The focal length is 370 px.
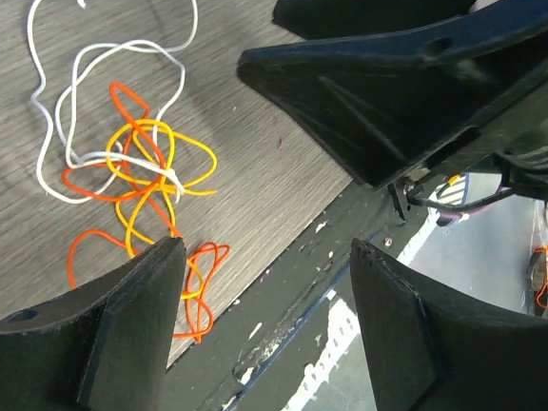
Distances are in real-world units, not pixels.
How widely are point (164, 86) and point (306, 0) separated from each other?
87mm

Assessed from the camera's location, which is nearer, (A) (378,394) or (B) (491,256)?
(A) (378,394)

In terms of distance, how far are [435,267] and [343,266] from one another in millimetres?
166

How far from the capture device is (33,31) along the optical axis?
163mm

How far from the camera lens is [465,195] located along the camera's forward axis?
0.455 metres

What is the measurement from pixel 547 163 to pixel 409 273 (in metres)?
0.096

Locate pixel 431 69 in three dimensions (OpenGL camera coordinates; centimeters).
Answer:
(5.1, 4.4, -11.9)

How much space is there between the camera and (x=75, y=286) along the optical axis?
0.186 metres

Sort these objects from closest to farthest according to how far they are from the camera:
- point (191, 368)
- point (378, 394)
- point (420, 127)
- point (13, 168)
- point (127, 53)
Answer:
point (378, 394), point (420, 127), point (13, 168), point (127, 53), point (191, 368)

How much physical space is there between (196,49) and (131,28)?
0.037m

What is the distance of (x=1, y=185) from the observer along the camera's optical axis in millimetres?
162

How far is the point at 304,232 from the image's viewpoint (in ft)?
0.944

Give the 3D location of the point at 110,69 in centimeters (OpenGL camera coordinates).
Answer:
(-8.2, 6.8, -18.5)

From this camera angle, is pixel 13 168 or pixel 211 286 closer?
pixel 13 168

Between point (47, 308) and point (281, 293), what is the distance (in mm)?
213

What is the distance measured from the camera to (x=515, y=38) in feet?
0.320

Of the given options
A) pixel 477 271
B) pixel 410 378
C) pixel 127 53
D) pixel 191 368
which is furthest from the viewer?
pixel 477 271

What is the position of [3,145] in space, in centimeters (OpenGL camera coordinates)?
(-11.8, 2.6, -16.1)

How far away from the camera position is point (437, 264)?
0.430m

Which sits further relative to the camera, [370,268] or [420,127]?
[420,127]

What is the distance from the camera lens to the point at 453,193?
43.2cm

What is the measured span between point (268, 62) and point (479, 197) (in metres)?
0.437

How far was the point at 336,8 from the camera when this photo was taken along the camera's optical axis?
17.6 cm
